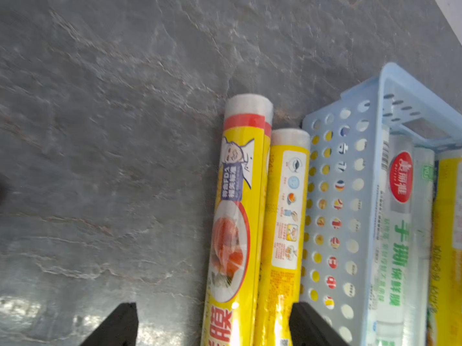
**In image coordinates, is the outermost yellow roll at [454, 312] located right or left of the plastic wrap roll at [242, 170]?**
right

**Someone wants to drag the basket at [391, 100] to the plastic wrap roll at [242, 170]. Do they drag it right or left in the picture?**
left

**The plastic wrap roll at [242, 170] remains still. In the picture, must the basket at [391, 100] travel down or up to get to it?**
down

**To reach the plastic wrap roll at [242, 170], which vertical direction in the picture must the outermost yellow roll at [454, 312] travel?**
up

